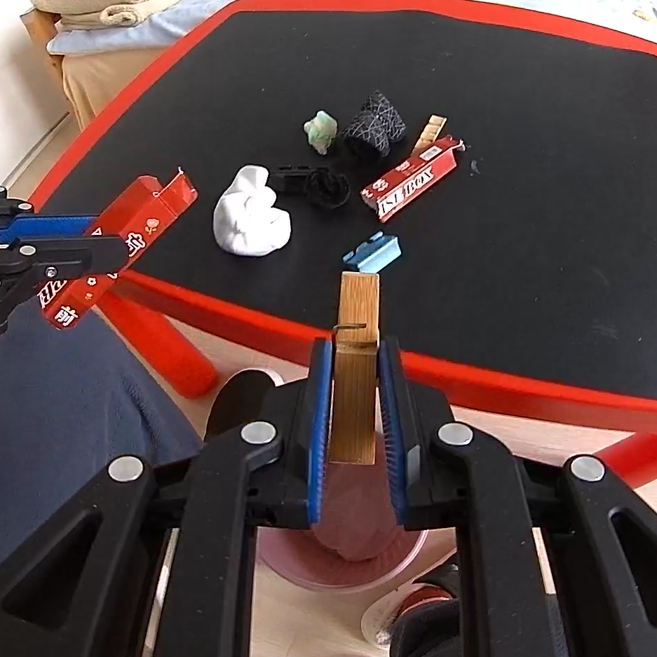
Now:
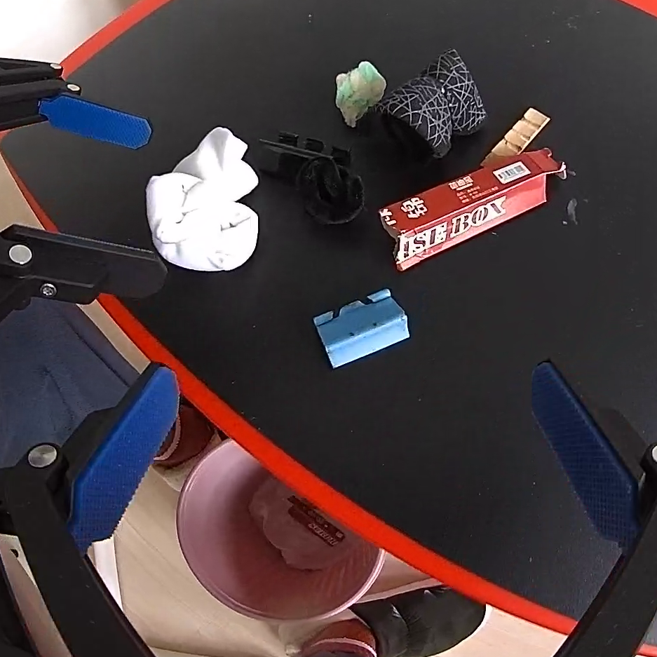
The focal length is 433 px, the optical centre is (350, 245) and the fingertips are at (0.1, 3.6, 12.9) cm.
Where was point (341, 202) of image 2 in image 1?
[336, 193]
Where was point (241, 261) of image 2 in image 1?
[286, 241]
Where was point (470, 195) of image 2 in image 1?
[410, 171]
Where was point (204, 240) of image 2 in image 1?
[262, 231]
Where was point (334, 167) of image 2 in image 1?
[326, 174]
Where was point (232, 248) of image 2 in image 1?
[279, 234]
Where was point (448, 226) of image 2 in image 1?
[403, 190]
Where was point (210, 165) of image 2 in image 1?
[248, 188]
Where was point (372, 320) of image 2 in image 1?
[377, 248]
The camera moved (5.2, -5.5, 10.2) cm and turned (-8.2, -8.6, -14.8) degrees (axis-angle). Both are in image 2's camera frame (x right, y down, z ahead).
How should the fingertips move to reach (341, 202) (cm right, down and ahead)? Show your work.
Match in image 1: (336, 193)
Lens distortion: small
Corrected for the turn = (336, 193) rotated by (8.2, 8.6, 14.8) degrees = (424, 135)
Disparity in x = 424 − 341 = 83 px
Pixels from centre = 424 − 350 = 74 px
Depth = (focal length × move right − pixels from centre × move ahead) ÷ disparity = (433 × 5.2 − 74 × 10.2) ÷ 83 = (2251.6 − 754.8) ÷ 83 = 1496.8 ÷ 83 = 18.0 cm
Right of the camera = (x − centre x) × depth ÷ focal length = (341 − 350) × 18.0 ÷ 433 = -0.4 cm
Down from the camera = (y − centre y) × depth ÷ focal length = (202 − 245) × 18.0 ÷ 433 = -1.8 cm
From the fingertips = (right, down, depth) − fingertips = (-0.4, -1.8, 18.0) − (0.1, 3.6, 12.9) = (-0.5, -5.4, 5.1) cm
Between the fingers? no
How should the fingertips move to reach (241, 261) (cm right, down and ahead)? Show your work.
Match in image 1: (286, 241)
Lens distortion: small
Corrected for the turn = (286, 241) rotated by (8.2, 8.6, 14.8) degrees = (362, 171)
Disparity in x = 362 − 241 = 121 px
Pixels from centre = 362 − 350 = 12 px
Depth = (focal length × move right − pixels from centre × move ahead) ÷ disparity = (433 × 5.2 − 12 × 10.2) ÷ 121 = (2251.6 − 122.4) ÷ 121 = 2129.2 ÷ 121 = 17.6 cm
Right of the camera = (x − centre x) × depth ÷ focal length = (241 − 350) × 17.6 ÷ 433 = -4.4 cm
Down from the camera = (y − centre y) × depth ÷ focal length = (261 − 245) × 17.6 ÷ 433 = 0.7 cm
From the fingertips = (right, down, depth) − fingertips = (-4.4, 0.7, 17.6) − (0.1, 3.6, 12.9) = (-4.5, -2.9, 4.7) cm
Between the fingers? no
